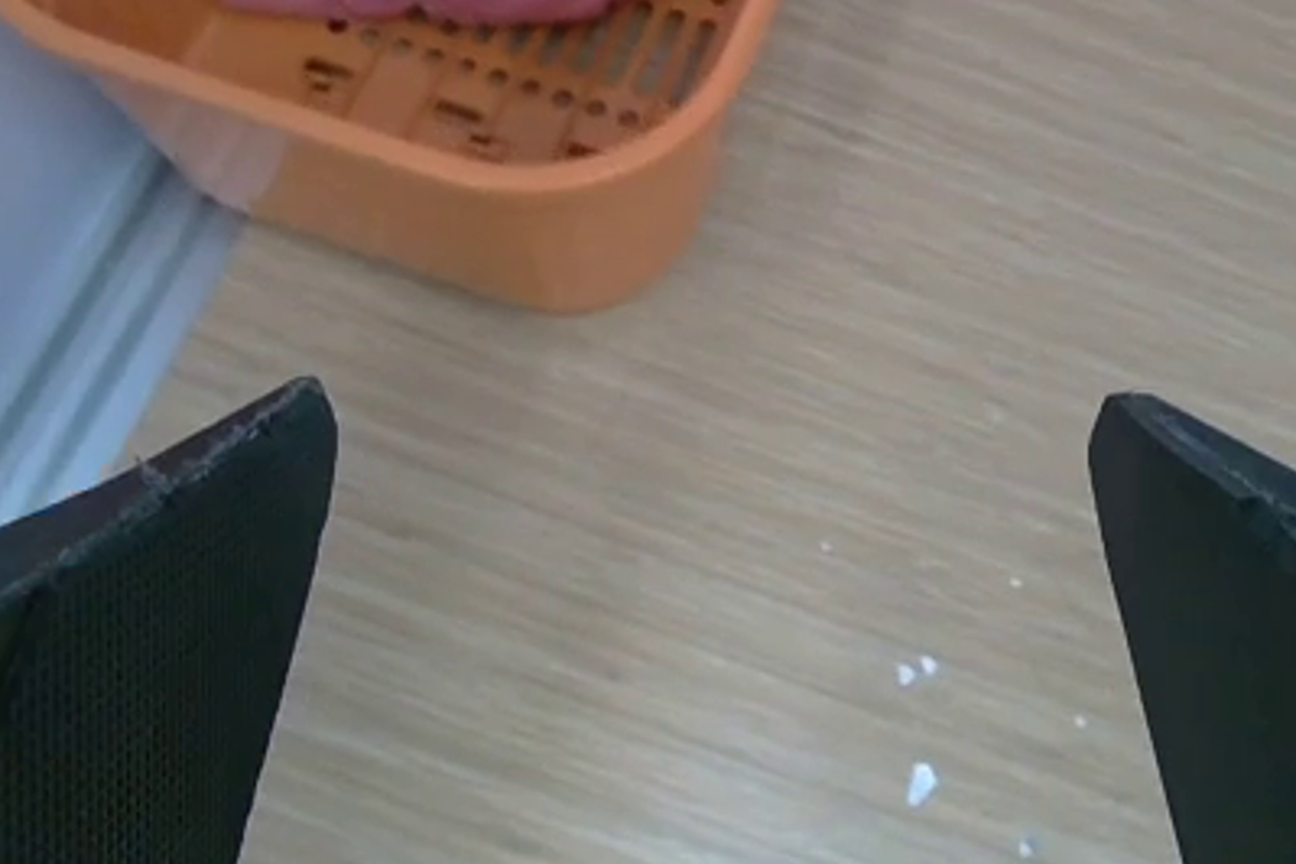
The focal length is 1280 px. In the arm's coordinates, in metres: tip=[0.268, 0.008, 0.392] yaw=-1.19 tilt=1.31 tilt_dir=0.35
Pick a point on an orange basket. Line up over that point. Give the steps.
Orange basket: at (514, 177)
Spot straight below the gripper: (630, 715)
Gap right in the image ~ -0.045 m
Gap up in the image ~ 0.142 m
Image right, in the arm's axes = (cos(yaw), sin(yaw)) = (cos(-1.19), sin(-1.19)) = (0.372, -0.928)
Image up, in the arm's axes = (-sin(yaw), cos(yaw)) = (0.928, 0.372)
Move = gap right * image right + gap up * image up = -0.045 * (0.372, -0.928) + 0.142 * (0.928, 0.372) = (0.115, 0.095) m
Target = tip + move = (0.268, 0.008) + (0.115, 0.095) = (0.383, 0.103) m
Distance to move = sqrt(0.115**2 + 0.095**2) = 0.149 m
Lined up already (within 0.02 m)? 0.149 >= 0.02, so no
